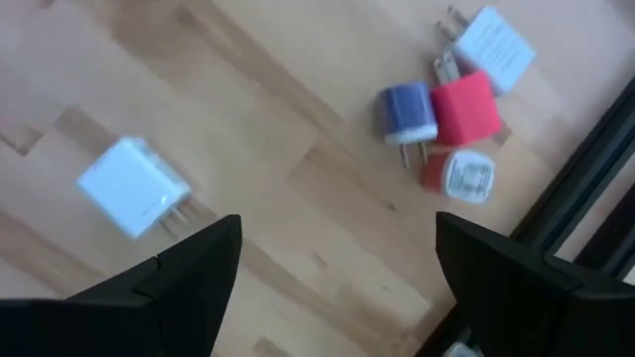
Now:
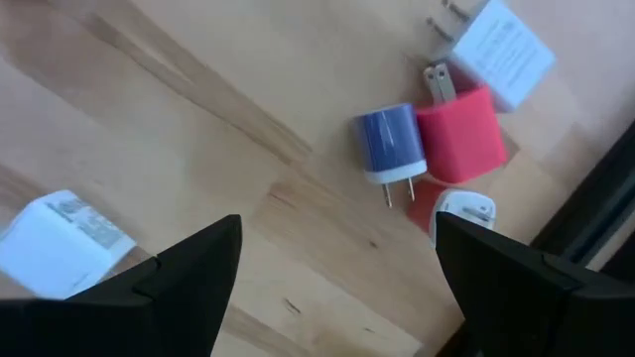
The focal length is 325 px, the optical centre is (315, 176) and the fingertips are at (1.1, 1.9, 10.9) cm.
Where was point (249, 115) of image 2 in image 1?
[293, 90]
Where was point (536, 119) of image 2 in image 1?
[524, 107]
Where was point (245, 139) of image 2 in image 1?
[288, 109]
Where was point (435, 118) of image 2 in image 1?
[443, 92]
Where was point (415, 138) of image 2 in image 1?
[427, 108]
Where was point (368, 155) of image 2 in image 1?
[389, 119]
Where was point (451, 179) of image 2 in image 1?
[457, 143]
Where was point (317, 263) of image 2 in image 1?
[342, 220]
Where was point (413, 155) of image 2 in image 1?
[426, 119]
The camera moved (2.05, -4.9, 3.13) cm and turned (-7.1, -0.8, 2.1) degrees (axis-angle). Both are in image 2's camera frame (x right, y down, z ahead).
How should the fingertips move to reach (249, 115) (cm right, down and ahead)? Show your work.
Same point in image 1: (293, 90)
Lens distortion: small
With the camera's turn undone = (293, 90) rotated by (7.1, 0.8, -2.1) degrees = (293, 46)
Disparity in y = 46 - 115 = -69 px
Pixels from centre = 46 - 176 = -130 px
Depth = (focal length × move down - pixels from centre × move ahead) / disparity = (325 × (-4.9) - (-130) × 3.13) / (-69) = (-1592.5 - (-406.9)) / (-69) = -1185.6 / (-69) = 17.2 cm
Right of the camera = (x - centre x) × depth / focal length = (249 - 315) × 17.2 / 325 = -3.5 cm
Down from the camera = (y - centre y) × depth / focal length = (115 - 176) × 17.2 / 325 = -3.2 cm
Offset = (right, down, depth) - fingertips = (-3.5, -3.2, 17.2) - (1.1, 1.9, 10.9) = (-4.6, -5.1, 6.3) cm
If I closed now, would that point be between the fingertips? no
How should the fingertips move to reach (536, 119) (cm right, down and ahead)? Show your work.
Same point in image 1: (524, 107)
Lens distortion: small
With the camera's turn undone = (524, 107) rotated by (7.1, 0.8, -2.1) degrees = (535, 54)
Disparity in y = 54 - 119 = -65 px
Pixels from centre = 54 - 176 = -122 px
Depth = (focal length × move down - pixels from centre × move ahead) / disparity = (325 × (-4.9) - (-122) × 3.13) / (-65) = (-1592.5 - (-381.86)) / (-65) = -1210.64 / (-65) = 18.6 cm
Right of the camera ≈ 12.8 cm
Down from the camera ≈ -3.3 cm
Offset = (right, down, depth) - fingertips = (12.8, -3.3, 18.6) - (1.1, 1.9, 10.9) = (11.7, -5.2, 7.7) cm
If I closed now, would that point be between the fingertips? no
